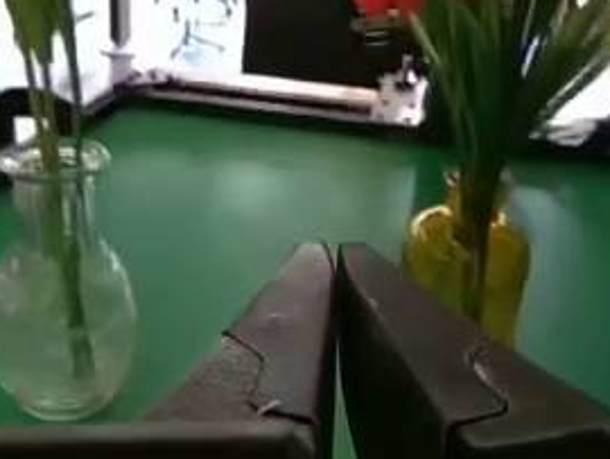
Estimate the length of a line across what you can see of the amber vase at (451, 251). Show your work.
True span ≈ 6.1 cm
Endpoints: (405, 242), (527, 266)
Span in pixels = sqrt((527 - 405)^2 + (266 - 242)^2) = 124 px
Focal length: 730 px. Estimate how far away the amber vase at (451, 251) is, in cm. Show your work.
Depth = focal length * true span / span in pixels = 730 * 6.1 / 124 = 35.9 cm
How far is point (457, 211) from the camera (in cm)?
36.3
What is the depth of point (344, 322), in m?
0.09
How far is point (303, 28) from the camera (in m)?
1.88
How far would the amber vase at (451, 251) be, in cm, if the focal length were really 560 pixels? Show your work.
Depth = focal length * true span / span in pixels = 560 * 6.1 / 124 = 27.5 cm
